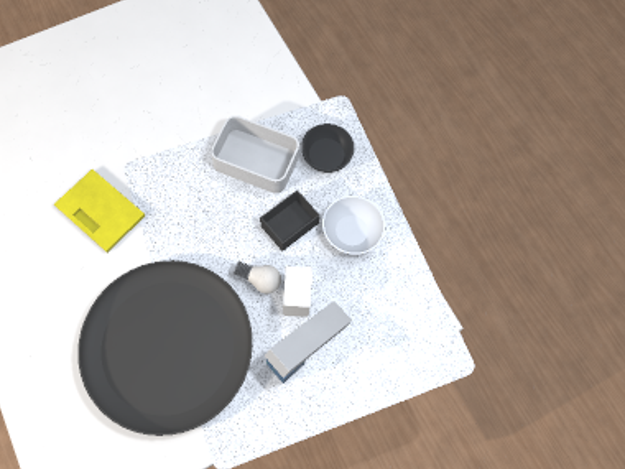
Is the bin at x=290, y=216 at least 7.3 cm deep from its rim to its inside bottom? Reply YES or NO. NO
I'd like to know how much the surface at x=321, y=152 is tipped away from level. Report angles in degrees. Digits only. 0
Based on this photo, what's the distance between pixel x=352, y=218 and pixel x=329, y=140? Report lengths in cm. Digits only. 15.9
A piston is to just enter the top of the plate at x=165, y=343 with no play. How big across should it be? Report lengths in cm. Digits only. 27.1
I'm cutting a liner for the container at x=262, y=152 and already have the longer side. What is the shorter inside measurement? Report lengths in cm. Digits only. 8.8
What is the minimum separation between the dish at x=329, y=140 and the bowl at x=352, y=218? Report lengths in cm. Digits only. 5.4
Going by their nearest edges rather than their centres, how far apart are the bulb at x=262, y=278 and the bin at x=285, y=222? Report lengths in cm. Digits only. 3.8
